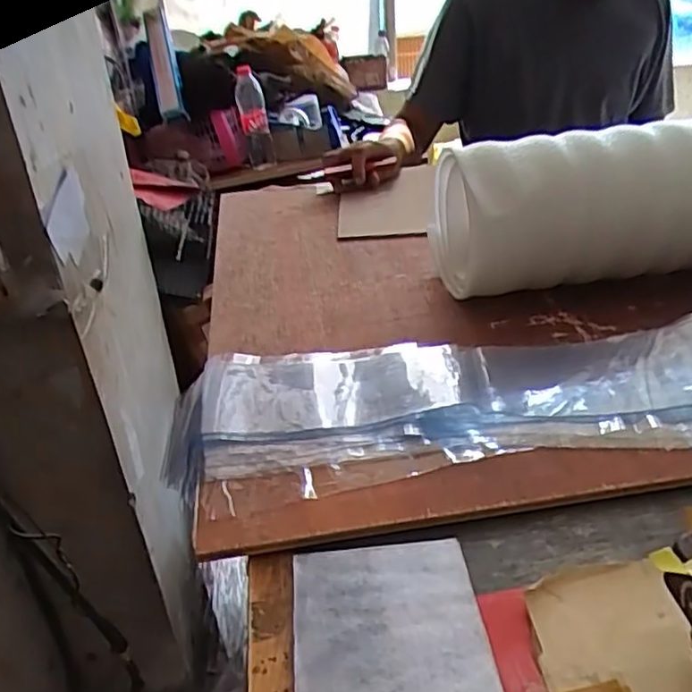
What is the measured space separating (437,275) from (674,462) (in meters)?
0.34

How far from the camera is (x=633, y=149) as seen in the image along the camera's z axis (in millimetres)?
630

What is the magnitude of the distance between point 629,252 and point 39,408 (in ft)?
2.43

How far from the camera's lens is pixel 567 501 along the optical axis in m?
0.44

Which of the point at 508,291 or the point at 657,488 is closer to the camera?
the point at 657,488

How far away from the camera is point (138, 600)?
103.8 cm

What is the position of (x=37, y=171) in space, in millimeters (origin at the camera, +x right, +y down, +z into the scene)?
(-351, -199, 761)

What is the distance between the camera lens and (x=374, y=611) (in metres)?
0.38

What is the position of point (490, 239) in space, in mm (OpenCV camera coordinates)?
(141, -105, 650)

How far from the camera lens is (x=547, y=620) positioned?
1.202ft

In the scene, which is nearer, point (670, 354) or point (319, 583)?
point (319, 583)

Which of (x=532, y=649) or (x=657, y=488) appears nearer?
(x=532, y=649)

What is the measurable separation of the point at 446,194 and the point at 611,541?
388 millimetres

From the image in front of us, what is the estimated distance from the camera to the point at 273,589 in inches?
15.96

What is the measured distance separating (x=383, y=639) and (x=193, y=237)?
1.13 m

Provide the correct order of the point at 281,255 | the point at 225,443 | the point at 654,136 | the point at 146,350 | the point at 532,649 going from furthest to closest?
the point at 146,350 > the point at 281,255 > the point at 654,136 > the point at 225,443 > the point at 532,649

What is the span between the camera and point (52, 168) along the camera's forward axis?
811 millimetres

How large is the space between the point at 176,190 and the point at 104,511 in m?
0.62

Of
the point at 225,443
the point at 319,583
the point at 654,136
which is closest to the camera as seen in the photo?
the point at 319,583

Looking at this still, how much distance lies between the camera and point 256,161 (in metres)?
1.52

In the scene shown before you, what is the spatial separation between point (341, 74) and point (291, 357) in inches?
51.91

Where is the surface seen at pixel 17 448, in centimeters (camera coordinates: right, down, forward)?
(-44.0, 13.7, 89.3)

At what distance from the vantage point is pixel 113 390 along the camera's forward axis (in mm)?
990
